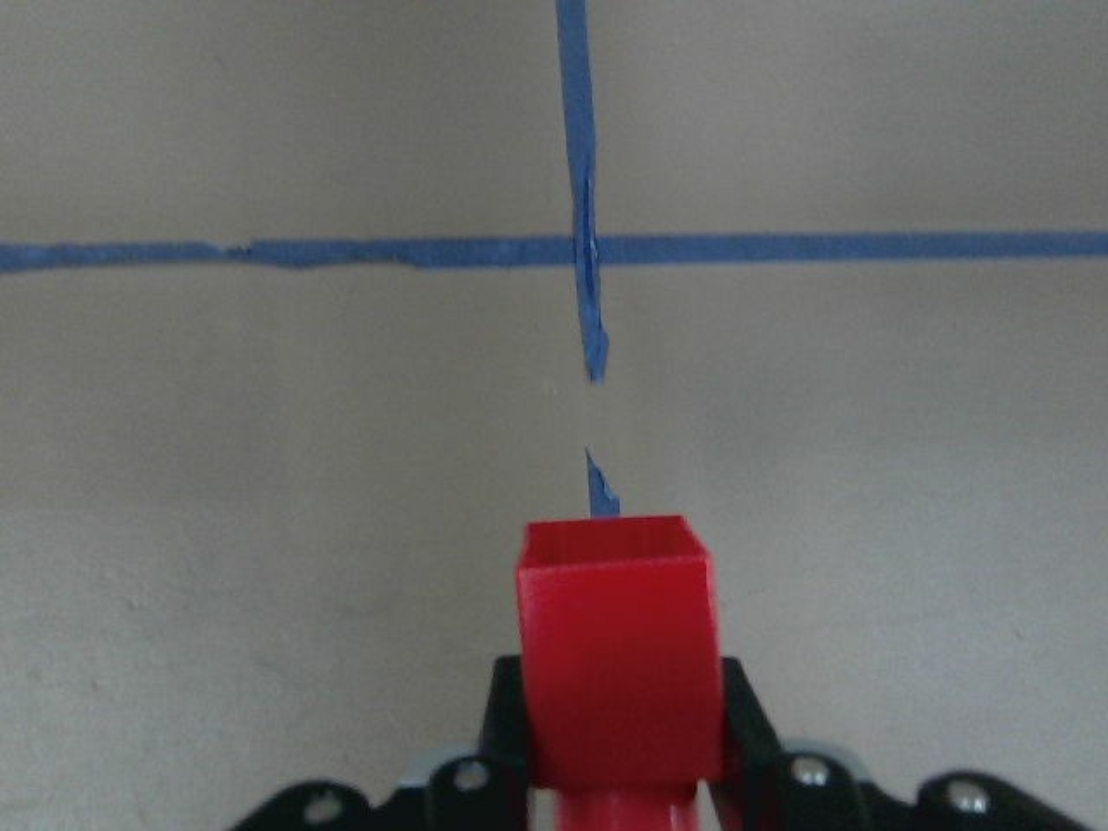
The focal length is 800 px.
**Question:** If you measured the red block at (617, 605) with a tape, what would you get along its longest side?
**Answer:** 4.4cm

**Question:** the red block at (617, 605), width
**Answer:** 3.1cm

